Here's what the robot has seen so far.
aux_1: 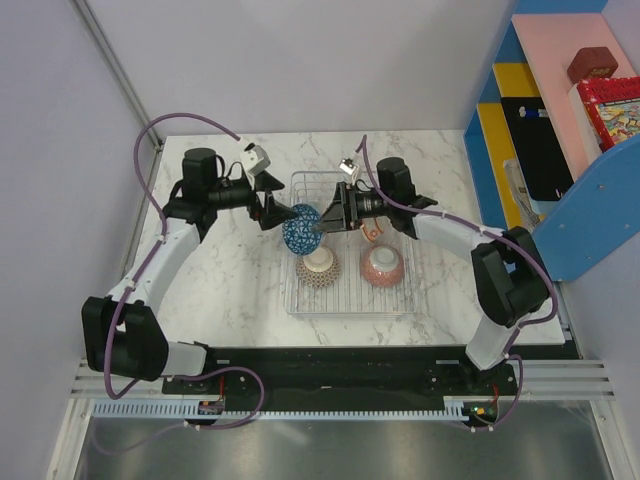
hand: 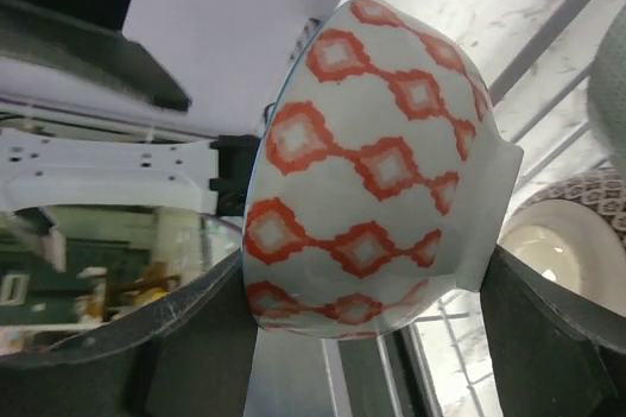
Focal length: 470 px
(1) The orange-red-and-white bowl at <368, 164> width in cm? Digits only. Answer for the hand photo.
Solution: 6.8
